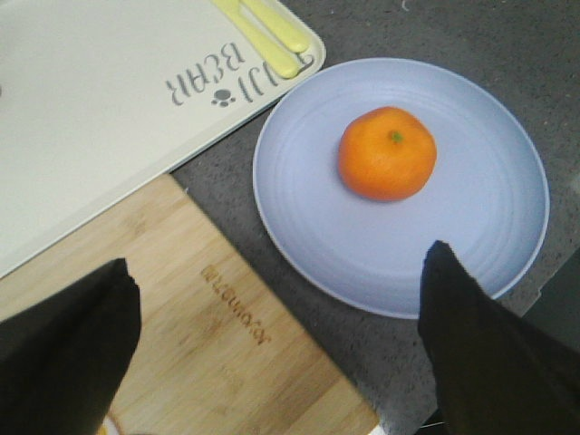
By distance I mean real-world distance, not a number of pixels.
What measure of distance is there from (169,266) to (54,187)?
122 mm

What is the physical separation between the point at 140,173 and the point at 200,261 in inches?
3.79

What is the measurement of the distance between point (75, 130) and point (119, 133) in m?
0.037

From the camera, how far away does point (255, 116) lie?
0.392 meters

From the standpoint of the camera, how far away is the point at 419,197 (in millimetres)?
355

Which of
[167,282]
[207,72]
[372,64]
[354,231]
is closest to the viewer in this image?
[167,282]

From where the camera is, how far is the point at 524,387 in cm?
7.1

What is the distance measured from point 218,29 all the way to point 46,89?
6.48 inches

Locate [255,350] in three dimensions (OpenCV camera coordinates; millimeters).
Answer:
(-24, 102, 297)

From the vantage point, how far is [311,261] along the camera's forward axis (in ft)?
1.057

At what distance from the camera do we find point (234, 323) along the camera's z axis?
0.997 feet

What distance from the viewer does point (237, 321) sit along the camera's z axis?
0.999 ft

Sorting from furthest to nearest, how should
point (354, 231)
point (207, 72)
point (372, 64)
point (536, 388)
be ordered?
1. point (207, 72)
2. point (372, 64)
3. point (354, 231)
4. point (536, 388)

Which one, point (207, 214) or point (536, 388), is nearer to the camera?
point (536, 388)

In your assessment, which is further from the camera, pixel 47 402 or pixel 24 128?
pixel 24 128

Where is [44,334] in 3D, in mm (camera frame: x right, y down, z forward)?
(-39, 22, 71)

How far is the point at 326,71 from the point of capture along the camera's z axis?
371 mm

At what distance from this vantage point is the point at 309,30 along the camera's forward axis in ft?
1.359

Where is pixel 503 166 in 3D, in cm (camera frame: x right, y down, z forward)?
(17.1, -2.5, 36.0)

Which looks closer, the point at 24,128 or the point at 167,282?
the point at 167,282

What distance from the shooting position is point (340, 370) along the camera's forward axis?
12.06 inches

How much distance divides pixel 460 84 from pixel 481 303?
328 mm

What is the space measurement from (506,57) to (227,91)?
0.262 m
